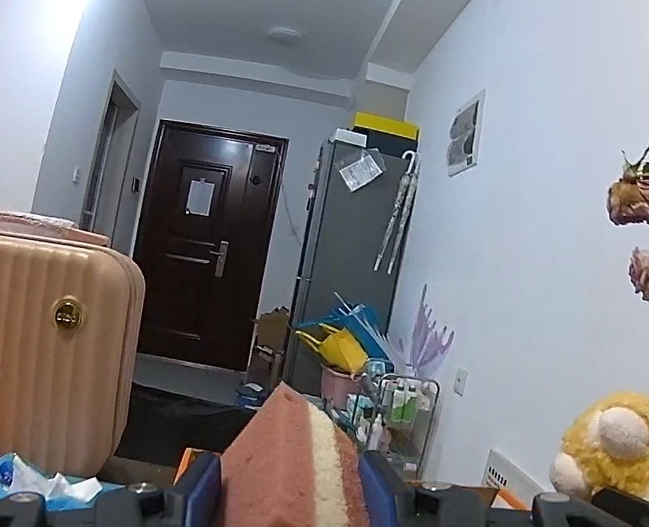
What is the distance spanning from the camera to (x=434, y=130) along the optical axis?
114.10 inches

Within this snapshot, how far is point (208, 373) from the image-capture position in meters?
4.62

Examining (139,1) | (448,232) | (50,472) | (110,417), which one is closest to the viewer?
(50,472)

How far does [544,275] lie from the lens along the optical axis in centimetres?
146.8

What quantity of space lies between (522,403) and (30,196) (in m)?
2.37

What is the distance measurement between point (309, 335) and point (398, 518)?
284.5 cm

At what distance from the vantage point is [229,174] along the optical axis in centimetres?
472.2

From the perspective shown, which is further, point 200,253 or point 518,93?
point 200,253

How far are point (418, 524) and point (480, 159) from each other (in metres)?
2.21

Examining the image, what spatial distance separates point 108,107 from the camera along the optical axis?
11.645 ft

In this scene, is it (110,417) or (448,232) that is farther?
(448,232)

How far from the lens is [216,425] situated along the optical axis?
4.044ft

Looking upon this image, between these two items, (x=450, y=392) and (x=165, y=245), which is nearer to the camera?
(x=450, y=392)

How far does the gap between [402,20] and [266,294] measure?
2.64m

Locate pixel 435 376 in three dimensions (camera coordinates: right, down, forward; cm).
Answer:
(46.1, 45.8, 217.4)

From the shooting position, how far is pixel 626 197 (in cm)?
42.6

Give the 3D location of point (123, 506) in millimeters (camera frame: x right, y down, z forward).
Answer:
(-36, 43, 86)

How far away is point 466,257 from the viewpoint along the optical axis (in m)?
2.13

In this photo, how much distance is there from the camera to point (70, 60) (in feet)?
8.20

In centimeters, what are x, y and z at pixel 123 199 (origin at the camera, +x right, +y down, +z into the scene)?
(-155.9, -52.9, 405.3)

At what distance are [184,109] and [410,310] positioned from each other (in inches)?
118.05

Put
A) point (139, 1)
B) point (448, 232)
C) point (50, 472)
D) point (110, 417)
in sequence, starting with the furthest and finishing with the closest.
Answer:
point (139, 1) > point (448, 232) > point (110, 417) > point (50, 472)

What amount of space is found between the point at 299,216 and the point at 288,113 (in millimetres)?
932
